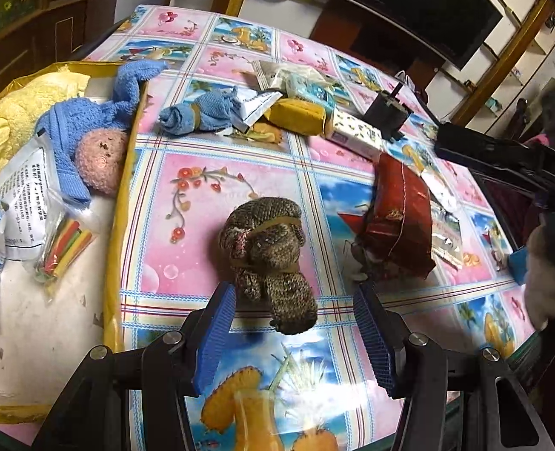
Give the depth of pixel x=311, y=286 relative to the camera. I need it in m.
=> 0.185m
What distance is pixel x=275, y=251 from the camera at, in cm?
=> 13.8cm
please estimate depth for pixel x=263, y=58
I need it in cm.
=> 40.9cm
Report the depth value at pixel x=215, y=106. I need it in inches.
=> 8.8in
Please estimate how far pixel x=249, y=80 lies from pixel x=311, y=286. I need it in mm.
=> 299mm
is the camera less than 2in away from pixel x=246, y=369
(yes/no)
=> No
